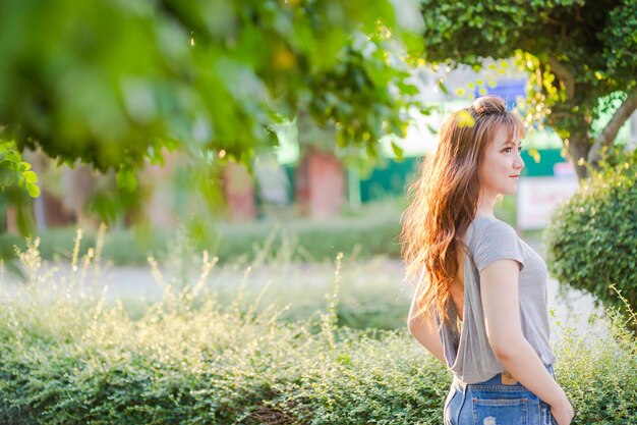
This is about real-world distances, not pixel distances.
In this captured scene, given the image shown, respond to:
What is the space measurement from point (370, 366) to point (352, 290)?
3825 mm

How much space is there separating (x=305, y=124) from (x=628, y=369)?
15.4 metres

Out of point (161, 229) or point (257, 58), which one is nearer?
point (257, 58)

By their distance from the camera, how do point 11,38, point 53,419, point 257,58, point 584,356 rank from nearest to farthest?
point 11,38
point 257,58
point 584,356
point 53,419

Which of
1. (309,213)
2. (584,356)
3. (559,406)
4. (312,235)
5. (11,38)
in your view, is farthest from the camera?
(309,213)

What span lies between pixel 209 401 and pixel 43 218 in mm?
17409

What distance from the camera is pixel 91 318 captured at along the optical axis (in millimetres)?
5410

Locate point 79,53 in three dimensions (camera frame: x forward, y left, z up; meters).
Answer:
(0.87, 0.26, 0.17)

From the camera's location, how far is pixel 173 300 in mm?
6297

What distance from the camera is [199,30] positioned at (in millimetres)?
1328

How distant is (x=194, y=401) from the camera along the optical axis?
161 inches

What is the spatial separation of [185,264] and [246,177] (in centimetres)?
620

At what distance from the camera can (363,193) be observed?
2102 centimetres

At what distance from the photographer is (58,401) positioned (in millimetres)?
4383

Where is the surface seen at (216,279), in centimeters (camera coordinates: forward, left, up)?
(827, 104, -68)

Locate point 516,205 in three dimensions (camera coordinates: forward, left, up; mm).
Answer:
(16750, -4085, 147)

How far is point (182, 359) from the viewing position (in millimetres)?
4312

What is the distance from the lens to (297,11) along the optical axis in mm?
1881

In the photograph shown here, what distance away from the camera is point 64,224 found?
20.7 m

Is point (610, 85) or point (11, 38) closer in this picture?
point (11, 38)

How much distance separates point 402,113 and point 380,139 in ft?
1.41

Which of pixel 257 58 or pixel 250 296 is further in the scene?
pixel 250 296

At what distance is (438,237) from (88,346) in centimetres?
285
